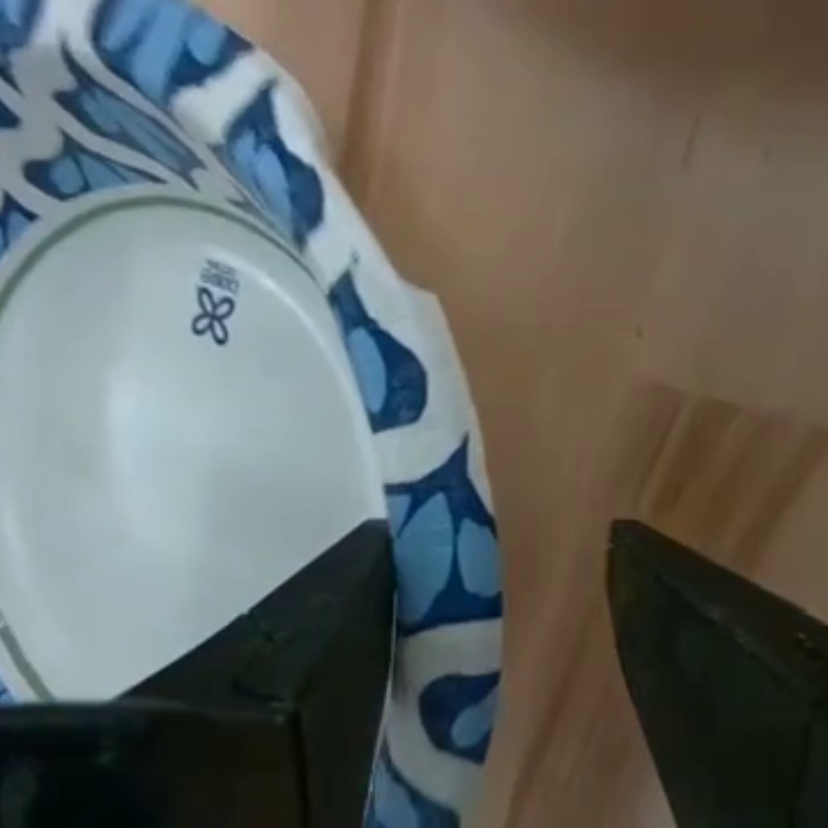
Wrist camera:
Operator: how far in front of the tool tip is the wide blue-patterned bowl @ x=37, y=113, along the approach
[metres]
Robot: approx. 0.045 m
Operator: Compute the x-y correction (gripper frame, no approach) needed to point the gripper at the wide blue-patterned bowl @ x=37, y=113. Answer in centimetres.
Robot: left 8.1 cm, up 6.2 cm
